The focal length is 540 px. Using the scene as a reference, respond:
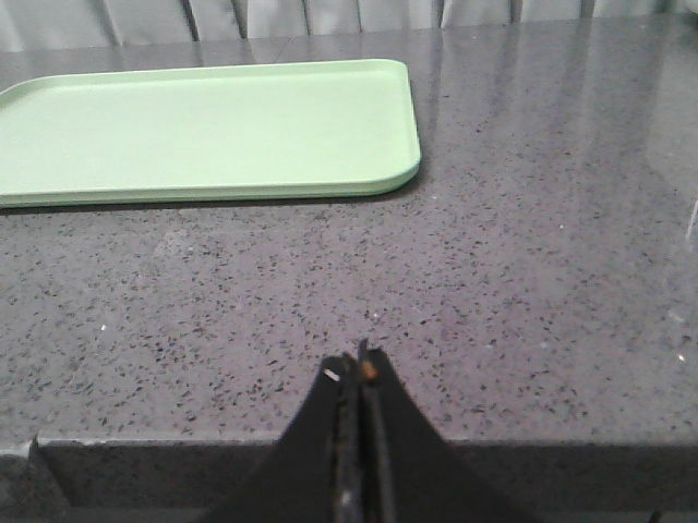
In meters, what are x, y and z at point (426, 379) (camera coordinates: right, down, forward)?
(0.029, 0.047, 0.193)

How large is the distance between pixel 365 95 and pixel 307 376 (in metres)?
0.326

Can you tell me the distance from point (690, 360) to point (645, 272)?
0.172 feet

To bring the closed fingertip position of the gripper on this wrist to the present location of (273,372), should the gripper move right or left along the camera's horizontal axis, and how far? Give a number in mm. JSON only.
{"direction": "left", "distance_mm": 30}

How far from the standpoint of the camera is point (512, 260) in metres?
0.250

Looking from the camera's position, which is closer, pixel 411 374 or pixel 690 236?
pixel 411 374

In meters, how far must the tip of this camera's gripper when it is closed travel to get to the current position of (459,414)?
0.075

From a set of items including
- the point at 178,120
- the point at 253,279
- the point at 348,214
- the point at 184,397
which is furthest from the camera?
the point at 178,120

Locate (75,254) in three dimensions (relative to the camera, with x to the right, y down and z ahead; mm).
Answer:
(-140, 3, 281)

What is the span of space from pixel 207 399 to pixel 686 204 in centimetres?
25.5

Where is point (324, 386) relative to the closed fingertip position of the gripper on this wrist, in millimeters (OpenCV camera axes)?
(-7, -7, -20)

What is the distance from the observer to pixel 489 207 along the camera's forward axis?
11.54 inches

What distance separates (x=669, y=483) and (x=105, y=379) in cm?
19.7

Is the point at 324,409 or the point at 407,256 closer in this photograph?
the point at 324,409

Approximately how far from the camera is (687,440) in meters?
0.166

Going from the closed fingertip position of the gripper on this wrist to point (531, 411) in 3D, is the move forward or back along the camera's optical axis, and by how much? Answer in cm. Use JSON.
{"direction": "forward", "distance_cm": 6.2}

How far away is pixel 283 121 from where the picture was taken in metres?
0.424

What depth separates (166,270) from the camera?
26.2cm

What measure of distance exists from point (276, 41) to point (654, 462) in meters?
0.645

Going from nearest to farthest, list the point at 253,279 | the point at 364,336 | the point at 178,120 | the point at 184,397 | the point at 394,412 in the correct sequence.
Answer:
the point at 394,412
the point at 184,397
the point at 364,336
the point at 253,279
the point at 178,120

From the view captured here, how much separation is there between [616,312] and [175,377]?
17.4 cm

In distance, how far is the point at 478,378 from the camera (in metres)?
0.191

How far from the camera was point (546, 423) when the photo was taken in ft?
0.569

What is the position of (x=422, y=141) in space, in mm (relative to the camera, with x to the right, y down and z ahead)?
(54, -76, 379)

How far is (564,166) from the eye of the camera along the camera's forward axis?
1.081 feet

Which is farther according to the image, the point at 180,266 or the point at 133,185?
the point at 133,185

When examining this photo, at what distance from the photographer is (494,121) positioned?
1.310 ft
